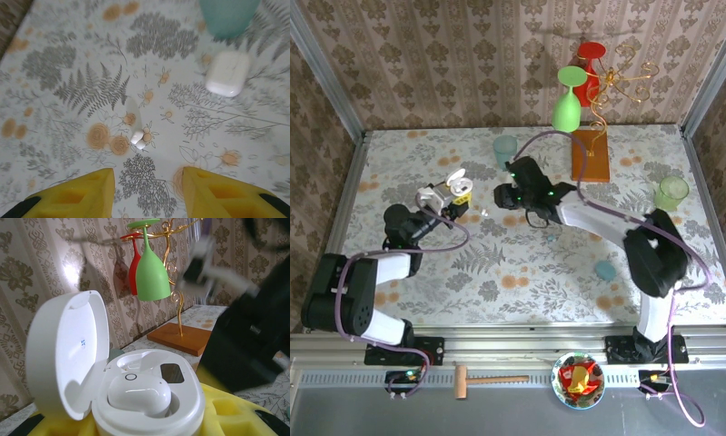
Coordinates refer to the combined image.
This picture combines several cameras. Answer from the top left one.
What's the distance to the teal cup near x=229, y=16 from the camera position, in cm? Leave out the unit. 19.5
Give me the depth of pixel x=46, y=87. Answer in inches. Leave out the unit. 13.5
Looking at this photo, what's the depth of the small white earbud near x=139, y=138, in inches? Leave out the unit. 9.1
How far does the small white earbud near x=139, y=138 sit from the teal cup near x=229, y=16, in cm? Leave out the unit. 17.8
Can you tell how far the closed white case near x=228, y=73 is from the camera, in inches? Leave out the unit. 8.1
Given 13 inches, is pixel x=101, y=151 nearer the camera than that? Yes.
